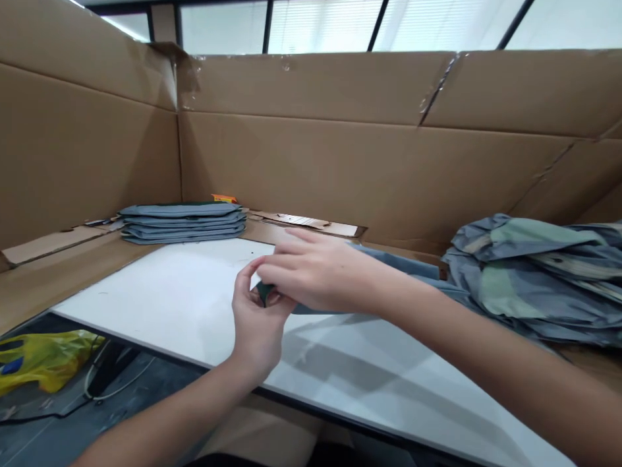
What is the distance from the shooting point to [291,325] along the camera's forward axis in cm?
35.2

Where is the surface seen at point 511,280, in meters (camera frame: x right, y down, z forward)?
(0.399, 0.130, 0.538)

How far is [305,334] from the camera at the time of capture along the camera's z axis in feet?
1.101

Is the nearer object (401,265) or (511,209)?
(401,265)

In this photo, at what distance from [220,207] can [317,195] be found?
332mm

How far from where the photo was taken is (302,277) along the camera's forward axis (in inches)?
6.43

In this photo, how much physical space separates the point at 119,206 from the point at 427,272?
29.58 inches

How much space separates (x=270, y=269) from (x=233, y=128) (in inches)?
27.06

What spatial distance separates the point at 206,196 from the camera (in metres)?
0.767

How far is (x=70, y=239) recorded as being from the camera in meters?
0.400

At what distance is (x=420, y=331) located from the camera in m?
0.178

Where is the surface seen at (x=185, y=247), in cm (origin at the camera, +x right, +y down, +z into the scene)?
(-33.6, 5.2, 49.4)

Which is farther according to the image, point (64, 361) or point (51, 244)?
point (64, 361)

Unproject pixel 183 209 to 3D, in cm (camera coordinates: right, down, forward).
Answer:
(-34.1, -8.5, 49.2)

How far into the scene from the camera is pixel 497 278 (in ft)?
1.779

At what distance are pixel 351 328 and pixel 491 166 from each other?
620 millimetres

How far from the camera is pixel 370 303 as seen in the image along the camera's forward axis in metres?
0.170

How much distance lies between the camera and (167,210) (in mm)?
466

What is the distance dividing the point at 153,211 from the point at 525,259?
86.2 centimetres

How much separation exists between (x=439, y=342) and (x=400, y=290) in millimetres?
56
